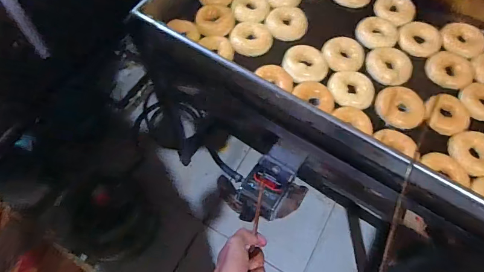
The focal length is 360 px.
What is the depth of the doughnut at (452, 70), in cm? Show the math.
Edge pixels: (424, 70), (473, 70)
Real size: about 10.7 cm
Size in the image = 473 - 424 = 49 px
Depth = focal length * real size / size in the image = 360 * 10.7 / 49 = 78.6 cm
